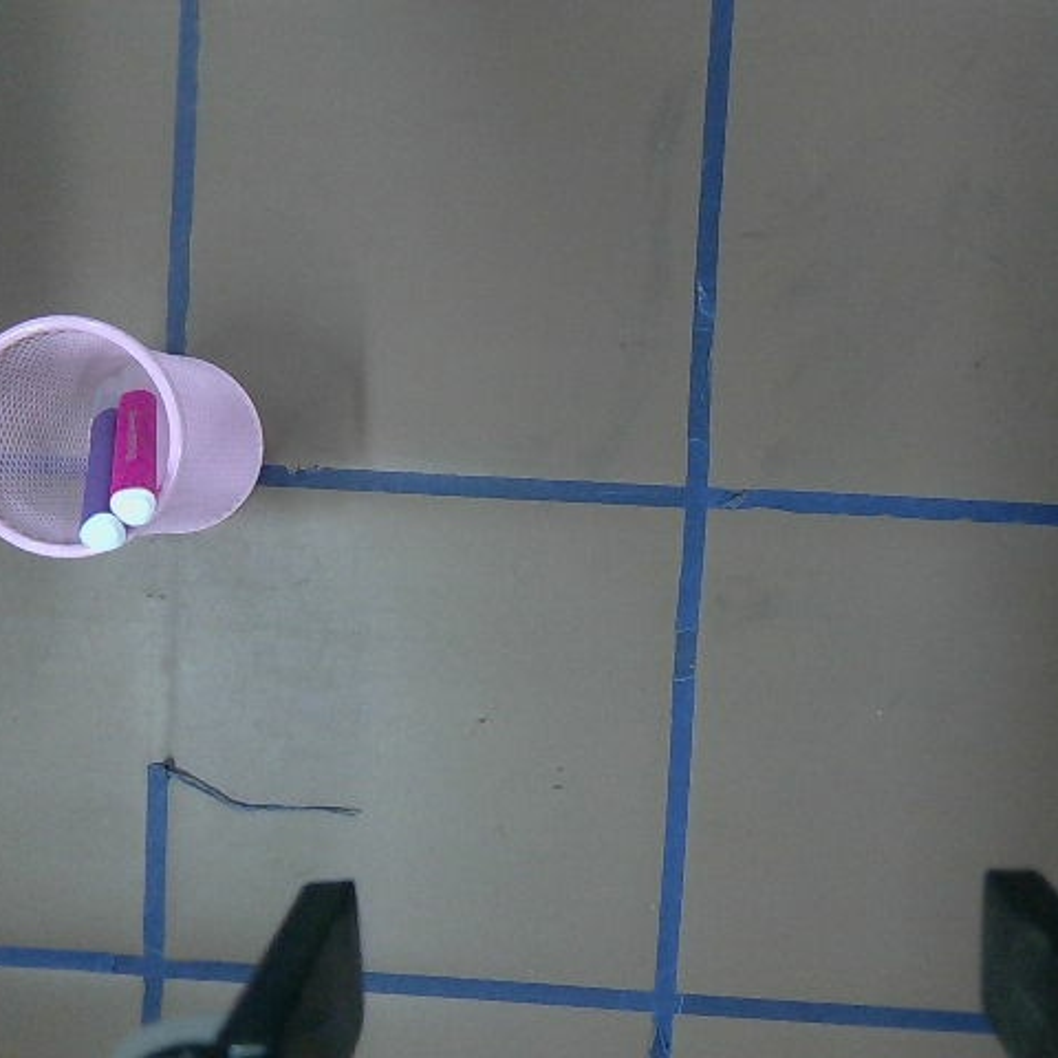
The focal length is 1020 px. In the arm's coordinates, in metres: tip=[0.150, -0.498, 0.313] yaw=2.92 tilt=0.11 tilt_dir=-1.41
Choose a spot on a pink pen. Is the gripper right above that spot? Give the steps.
Pink pen: pixel (135, 435)
Where the gripper would land: (647, 662)
Offset right in the image ~ -0.197 m
Offset up in the image ~ 0.101 m
Image right, in the arm's axes = (cos(yaw), sin(yaw)) = (cos(2.92), sin(2.92)) = (-0.976, 0.220)
Image up, in the arm's axes = (-sin(yaw), cos(yaw)) = (-0.220, -0.976)
Move = offset right * image right + offset up * image up = -0.197 * (-0.976, 0.220) + 0.101 * (-0.220, -0.976) = (0.170, -0.142) m
Target = tip + move = (0.150, -0.498) + (0.170, -0.142) = (0.320, -0.640) m
Distance to move = sqrt(0.170**2 + (-0.142)**2) = 0.222 m
Lined up (within 0.02 m)? 0.222 >= 0.02, so no
